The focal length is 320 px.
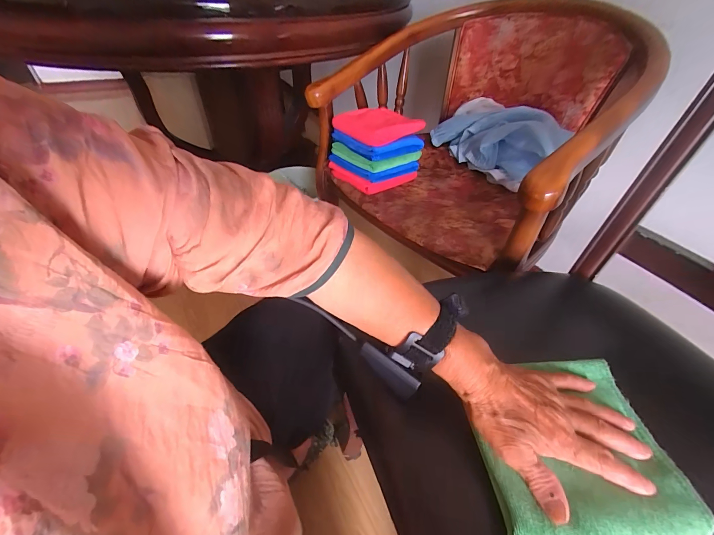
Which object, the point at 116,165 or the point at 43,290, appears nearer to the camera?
the point at 43,290

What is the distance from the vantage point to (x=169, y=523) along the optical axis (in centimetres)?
19.7

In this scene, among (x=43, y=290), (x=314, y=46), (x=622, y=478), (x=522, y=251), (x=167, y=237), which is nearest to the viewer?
(x=43, y=290)

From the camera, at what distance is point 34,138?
0.510 ft

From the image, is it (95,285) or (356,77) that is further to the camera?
(356,77)

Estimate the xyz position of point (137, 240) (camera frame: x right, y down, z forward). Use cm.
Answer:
(-13.0, -1.6, 19.1)

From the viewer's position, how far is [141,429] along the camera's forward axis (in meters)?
0.192

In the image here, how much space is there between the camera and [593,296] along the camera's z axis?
1.683 ft

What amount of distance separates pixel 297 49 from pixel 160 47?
0.328 metres

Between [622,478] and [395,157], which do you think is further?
[395,157]

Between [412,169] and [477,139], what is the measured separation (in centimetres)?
22.4

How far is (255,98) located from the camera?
1304mm

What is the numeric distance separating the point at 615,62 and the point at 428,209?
0.469 meters

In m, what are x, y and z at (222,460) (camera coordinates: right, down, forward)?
(-0.100, 0.144, 0.238)

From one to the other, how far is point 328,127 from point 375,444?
77.7cm

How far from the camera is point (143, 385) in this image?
19.4 cm

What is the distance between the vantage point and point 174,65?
2.613 feet

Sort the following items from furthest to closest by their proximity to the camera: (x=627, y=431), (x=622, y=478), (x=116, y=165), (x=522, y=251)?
(x=522, y=251) → (x=627, y=431) → (x=622, y=478) → (x=116, y=165)

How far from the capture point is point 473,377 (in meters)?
0.280

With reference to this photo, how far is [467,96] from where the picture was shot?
954 millimetres

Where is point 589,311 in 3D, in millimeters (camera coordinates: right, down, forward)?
(381, 73, 526)

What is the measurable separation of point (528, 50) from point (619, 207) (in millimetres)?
613

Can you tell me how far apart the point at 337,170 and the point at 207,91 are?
2.807 ft
